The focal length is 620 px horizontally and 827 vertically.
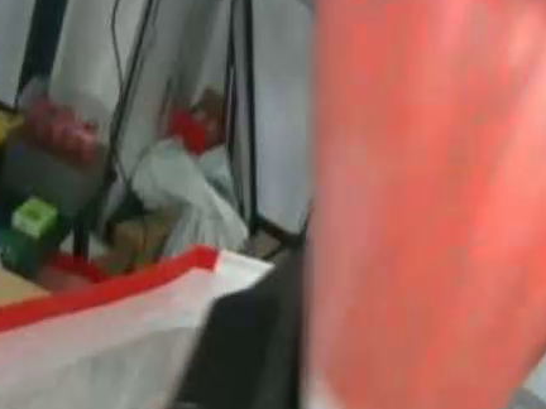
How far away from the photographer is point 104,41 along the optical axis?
1.645 m

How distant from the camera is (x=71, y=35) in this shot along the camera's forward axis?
5.227ft

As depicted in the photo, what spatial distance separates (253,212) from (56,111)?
1623 millimetres

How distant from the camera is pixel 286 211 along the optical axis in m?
3.060

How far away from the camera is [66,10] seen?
131.6 cm

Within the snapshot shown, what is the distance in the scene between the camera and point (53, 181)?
1156mm

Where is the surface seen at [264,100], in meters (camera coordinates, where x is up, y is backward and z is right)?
(0.354, -2.932, -0.024)

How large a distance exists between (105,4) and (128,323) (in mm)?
1485

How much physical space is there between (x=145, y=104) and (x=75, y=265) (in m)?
0.753

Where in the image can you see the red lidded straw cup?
(489,119)

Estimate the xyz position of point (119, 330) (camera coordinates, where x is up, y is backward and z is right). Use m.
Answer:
(-0.032, -0.214, -0.050)

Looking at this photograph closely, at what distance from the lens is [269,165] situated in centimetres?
301.3

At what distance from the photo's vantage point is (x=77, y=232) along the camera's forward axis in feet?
4.024

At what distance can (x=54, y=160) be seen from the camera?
1.160 metres
